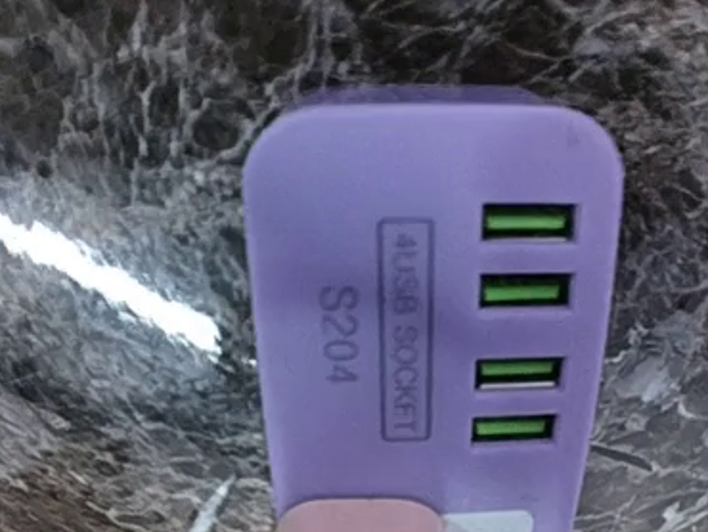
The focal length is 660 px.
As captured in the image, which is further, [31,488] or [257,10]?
[31,488]

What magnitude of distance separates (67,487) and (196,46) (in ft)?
0.33

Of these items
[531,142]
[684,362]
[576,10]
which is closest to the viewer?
[531,142]

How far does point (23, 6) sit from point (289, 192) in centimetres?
6.6

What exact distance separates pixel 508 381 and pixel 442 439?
1.3 centimetres

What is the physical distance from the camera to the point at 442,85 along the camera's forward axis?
0.10 meters

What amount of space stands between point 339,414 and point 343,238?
0.03 m

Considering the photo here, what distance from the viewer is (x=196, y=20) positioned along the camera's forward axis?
0.10 m

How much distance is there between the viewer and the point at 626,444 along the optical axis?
127 mm

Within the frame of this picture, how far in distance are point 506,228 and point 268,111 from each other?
4.7cm

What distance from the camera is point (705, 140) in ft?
0.35

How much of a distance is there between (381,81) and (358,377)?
4.8cm

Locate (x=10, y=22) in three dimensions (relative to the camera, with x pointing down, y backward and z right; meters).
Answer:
(-0.044, -0.101, -0.061)

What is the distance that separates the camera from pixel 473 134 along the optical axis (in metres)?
0.08

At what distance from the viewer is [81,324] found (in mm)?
120

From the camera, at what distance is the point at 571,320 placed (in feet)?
0.28

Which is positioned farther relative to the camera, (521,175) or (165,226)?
(165,226)

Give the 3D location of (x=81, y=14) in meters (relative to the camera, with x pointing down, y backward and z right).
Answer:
(-0.044, -0.101, -0.047)

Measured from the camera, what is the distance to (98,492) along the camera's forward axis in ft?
0.44

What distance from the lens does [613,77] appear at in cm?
10.4

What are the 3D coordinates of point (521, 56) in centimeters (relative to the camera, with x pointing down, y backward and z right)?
(-3.5, -10.3, 2.8)

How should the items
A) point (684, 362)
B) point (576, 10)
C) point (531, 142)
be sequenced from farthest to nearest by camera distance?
point (684, 362), point (576, 10), point (531, 142)
